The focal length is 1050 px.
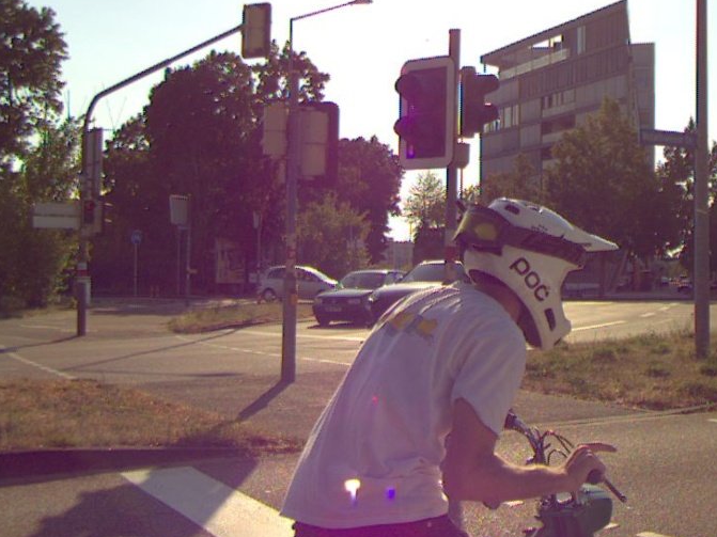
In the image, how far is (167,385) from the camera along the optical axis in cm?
1035

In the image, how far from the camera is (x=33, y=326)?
2487 cm

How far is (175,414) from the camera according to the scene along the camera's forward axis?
868 centimetres

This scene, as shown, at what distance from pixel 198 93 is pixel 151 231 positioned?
33.4 ft

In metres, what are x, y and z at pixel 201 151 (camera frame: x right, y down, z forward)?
(-10.00, -7.21, 67.14)

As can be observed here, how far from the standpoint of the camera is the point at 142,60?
72.2 feet

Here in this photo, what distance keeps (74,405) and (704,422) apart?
5486 mm

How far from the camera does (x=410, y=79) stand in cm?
967

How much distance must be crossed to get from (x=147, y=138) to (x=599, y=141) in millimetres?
31448

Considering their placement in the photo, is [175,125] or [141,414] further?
[175,125]

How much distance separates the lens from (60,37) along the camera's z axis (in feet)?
248

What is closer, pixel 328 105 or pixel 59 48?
pixel 328 105

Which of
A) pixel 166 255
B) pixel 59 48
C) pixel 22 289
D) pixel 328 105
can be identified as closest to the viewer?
pixel 328 105

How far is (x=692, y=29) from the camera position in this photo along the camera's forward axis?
46.1 ft

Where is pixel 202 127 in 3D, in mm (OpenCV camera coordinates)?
(-9938, -8685, 67205)

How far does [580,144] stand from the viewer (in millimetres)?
71936

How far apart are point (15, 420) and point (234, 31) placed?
12.3 meters

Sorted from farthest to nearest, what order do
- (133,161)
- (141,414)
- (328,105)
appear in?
(133,161) → (328,105) → (141,414)

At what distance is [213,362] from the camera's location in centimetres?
1394

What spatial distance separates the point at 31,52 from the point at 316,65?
63.3 feet

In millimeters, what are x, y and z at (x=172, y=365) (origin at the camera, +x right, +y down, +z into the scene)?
(-2383, 1181, 13586)

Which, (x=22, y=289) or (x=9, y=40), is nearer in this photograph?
(x=22, y=289)

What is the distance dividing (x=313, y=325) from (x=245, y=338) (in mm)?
17456
